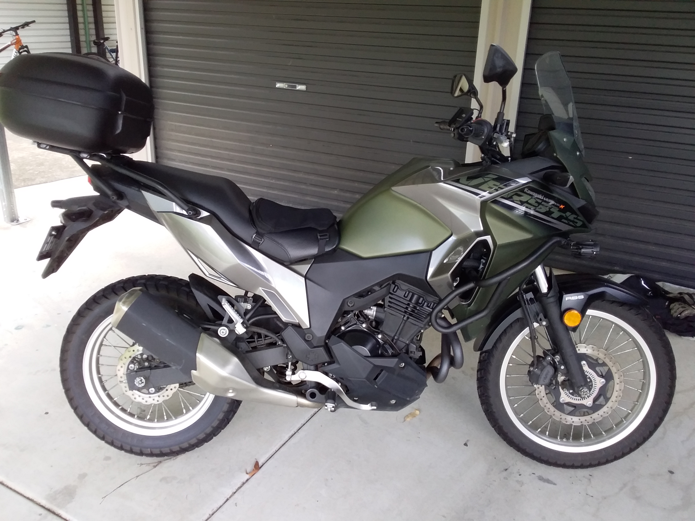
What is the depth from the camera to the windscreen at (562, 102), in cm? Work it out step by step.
Edge pixels: (560, 55), (580, 150)
True size parallel to the image plane ≈ 31.8 cm
Size in the image = √((580 − 560)² + (150 − 55)²) = 97 px
Focal length ≈ 620 px
Depth = focal length × true size / size in the image = 620 × 31.8 / 97 = 203.3 cm
